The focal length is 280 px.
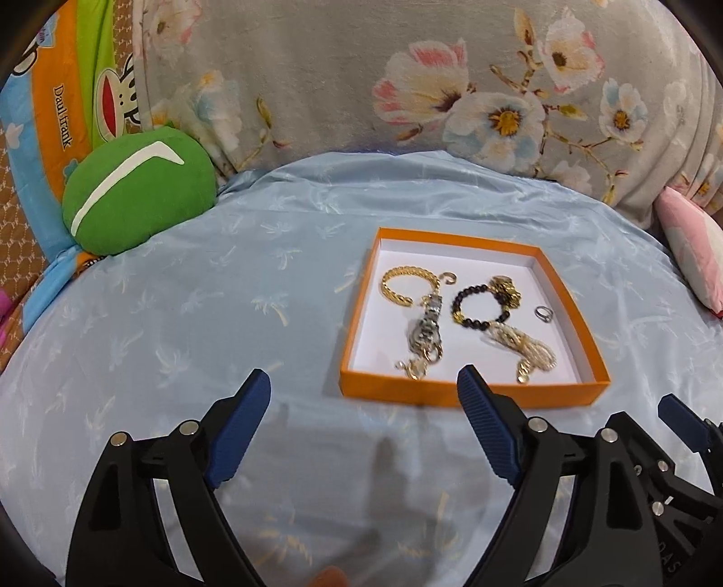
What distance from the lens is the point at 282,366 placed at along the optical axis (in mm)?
202

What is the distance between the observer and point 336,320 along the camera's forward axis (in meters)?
0.245

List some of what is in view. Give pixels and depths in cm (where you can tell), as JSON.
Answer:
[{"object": "silver ring", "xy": [543, 313]}, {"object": "green round cushion", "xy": [135, 190], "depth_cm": 35.9}, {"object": "pearl strand", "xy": [526, 345]}, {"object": "silver watch", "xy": [427, 332], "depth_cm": 21.6}, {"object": "flowered grey pillow", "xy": [406, 81], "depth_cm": 38.7}, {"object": "colourful cartoon fabric", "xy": [59, 90]}]

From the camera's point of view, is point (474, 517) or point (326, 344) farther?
point (326, 344)

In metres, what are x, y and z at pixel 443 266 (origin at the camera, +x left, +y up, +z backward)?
(-0.095, 0.030, -0.309)

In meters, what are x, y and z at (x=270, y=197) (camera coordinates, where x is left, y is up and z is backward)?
(0.159, 0.168, -0.451)

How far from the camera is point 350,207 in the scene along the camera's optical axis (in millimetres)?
445

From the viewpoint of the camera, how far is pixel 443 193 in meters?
0.430

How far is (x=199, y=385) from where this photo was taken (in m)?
0.181

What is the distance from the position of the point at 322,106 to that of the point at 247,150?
19.1cm

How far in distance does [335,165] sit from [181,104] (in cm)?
39.5

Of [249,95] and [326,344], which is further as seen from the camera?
[249,95]

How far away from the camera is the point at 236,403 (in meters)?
0.082

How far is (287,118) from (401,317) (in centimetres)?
45.5

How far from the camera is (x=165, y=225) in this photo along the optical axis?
0.405 metres

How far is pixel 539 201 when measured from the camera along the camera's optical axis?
418 mm

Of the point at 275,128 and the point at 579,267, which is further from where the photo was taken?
the point at 275,128

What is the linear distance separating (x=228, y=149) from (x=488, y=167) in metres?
0.557
